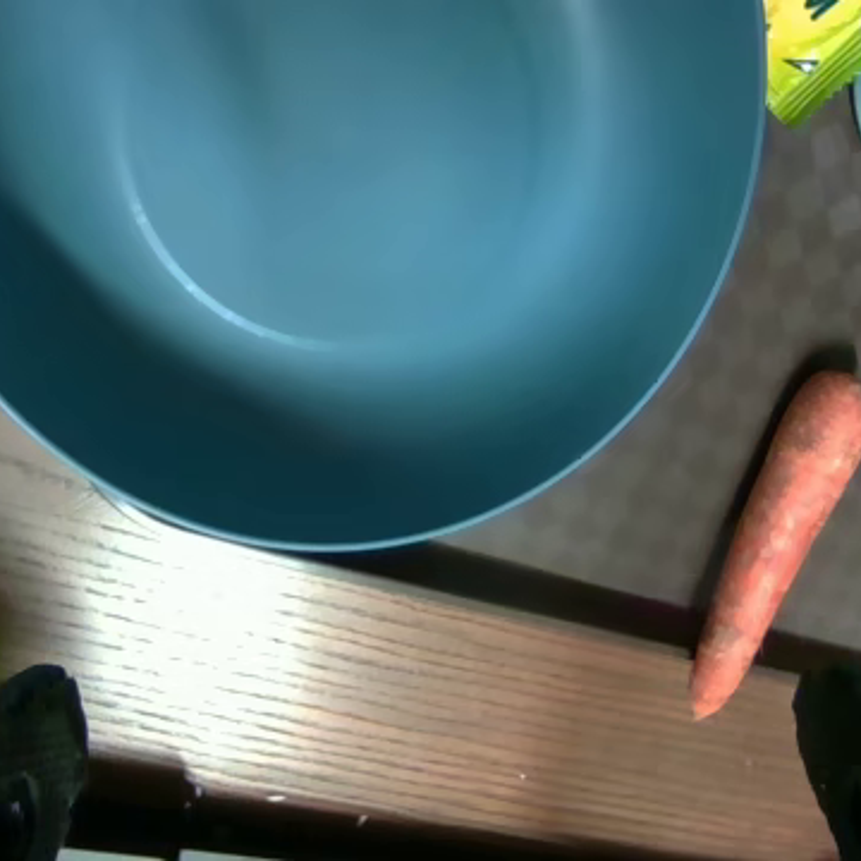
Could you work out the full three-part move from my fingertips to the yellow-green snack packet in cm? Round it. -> right: 10, up: 8 and forward: 16
